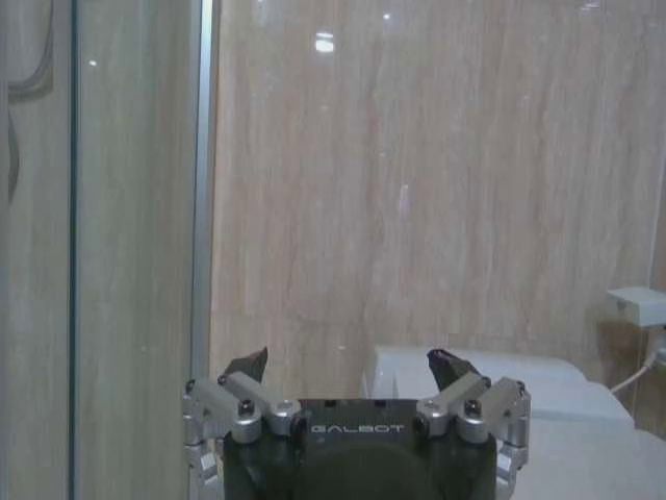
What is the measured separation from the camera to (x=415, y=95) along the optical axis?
74.8cm

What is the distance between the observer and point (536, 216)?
2.496 ft

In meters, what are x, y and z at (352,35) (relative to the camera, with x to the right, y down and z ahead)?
(0.035, -0.358, 0.737)

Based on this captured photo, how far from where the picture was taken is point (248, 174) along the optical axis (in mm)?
733

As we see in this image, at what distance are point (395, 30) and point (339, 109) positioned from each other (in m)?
0.180

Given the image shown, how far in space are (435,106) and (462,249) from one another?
24.7cm

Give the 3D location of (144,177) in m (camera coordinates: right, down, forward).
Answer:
(-0.399, -0.120, 0.700)

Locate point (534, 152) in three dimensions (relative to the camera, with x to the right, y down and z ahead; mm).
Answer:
(448, -173, 759)

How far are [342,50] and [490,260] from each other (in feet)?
1.579

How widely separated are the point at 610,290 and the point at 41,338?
1.251 metres

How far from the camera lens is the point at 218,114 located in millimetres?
731

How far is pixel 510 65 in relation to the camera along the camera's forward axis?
2.469ft

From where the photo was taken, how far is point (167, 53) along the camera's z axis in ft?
2.318

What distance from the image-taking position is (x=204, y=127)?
0.697m

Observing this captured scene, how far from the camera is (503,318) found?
761mm

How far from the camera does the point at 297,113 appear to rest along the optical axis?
29.02 inches

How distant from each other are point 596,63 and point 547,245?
32.7cm

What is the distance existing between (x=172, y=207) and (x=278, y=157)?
0.753 feet
